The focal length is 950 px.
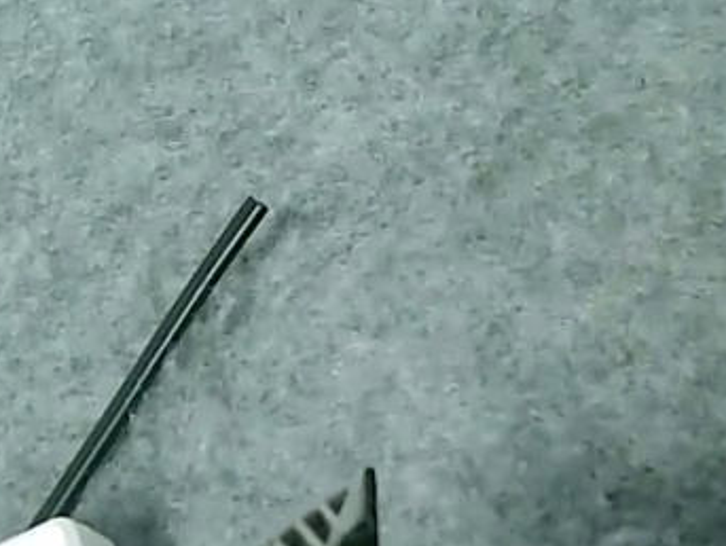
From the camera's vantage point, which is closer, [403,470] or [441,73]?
[403,470]

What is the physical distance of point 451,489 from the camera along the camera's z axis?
0.571ft

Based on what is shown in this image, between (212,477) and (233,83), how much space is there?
0.321 feet

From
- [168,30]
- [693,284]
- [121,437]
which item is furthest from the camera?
[168,30]

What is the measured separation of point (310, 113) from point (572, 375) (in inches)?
3.61

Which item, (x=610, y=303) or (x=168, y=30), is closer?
(x=610, y=303)

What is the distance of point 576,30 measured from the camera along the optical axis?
0.692 feet

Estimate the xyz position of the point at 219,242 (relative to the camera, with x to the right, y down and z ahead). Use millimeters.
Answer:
(-30, -6, 210)

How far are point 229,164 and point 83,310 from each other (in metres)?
0.05

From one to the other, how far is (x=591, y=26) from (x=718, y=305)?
0.07 m

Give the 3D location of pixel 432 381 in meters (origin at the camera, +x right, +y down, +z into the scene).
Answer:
(0.014, 0.021, 0.185)

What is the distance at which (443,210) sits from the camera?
0.662ft

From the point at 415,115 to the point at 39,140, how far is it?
0.10 meters

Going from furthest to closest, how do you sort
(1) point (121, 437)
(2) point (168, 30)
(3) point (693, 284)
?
(2) point (168, 30), (1) point (121, 437), (3) point (693, 284)

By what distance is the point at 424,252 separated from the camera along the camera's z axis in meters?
0.20

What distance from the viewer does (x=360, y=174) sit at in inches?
8.42

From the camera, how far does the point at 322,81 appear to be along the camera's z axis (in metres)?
0.23

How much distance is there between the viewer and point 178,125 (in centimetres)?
23.9

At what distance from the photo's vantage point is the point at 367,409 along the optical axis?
0.19m

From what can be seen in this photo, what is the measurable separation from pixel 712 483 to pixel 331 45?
0.447ft

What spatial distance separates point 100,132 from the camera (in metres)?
0.25

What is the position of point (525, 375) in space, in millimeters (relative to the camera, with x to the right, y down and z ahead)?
(31, 20, 179)

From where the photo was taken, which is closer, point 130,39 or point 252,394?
point 252,394
